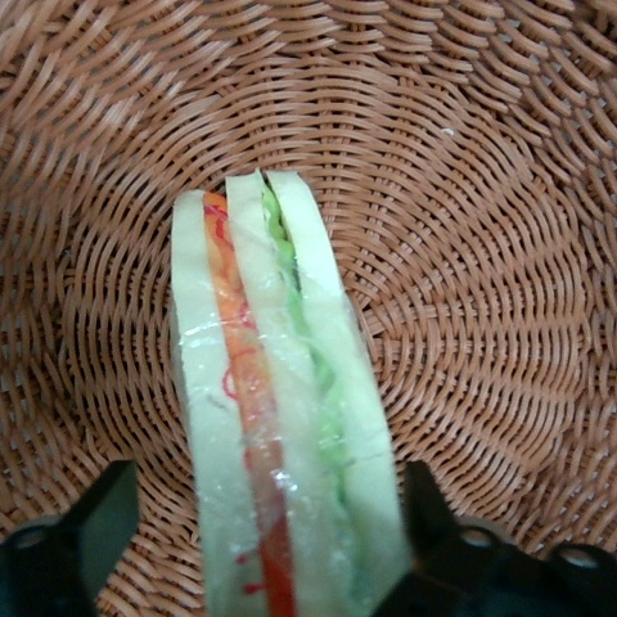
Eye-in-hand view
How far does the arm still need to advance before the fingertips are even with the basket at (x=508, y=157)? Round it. About 4 cm.
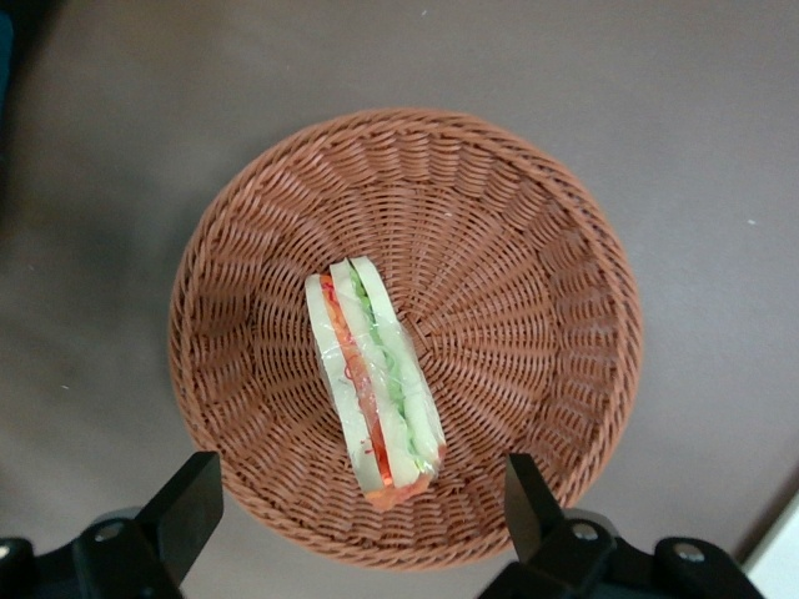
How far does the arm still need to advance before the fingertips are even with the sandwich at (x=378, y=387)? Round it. About 10 cm.
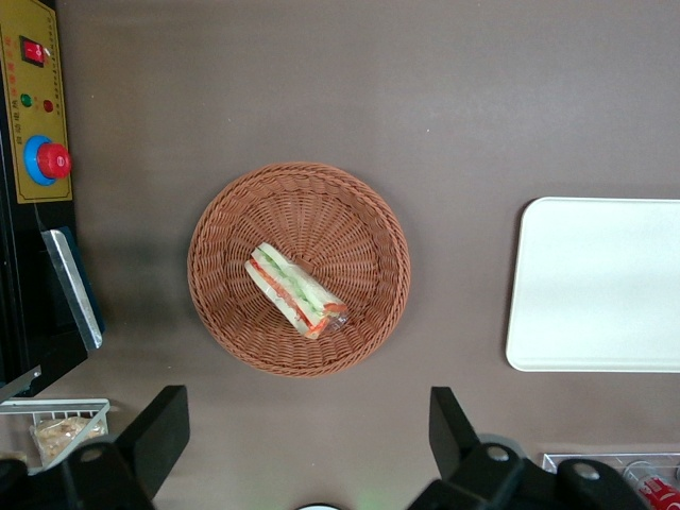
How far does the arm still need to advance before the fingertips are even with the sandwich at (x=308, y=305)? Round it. About 33 cm.
